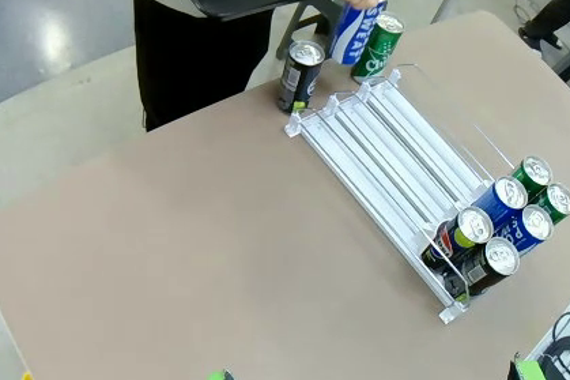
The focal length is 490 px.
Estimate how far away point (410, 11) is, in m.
2.592
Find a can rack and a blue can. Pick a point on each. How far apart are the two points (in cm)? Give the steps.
Can rack: at (401, 164), depth ≈ 77.2 cm
Blue can: at (528, 226), depth ≈ 61.4 cm
Offset across the image ≈ 18.1 cm
Depth offset = 77.2 - 61.4 = 15.8 cm
Total distance = √(offset across the image² + depth offset²) = √(18.1² + 15.8²) = 24.0 cm
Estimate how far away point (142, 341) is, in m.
0.547
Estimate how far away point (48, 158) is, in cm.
151.3
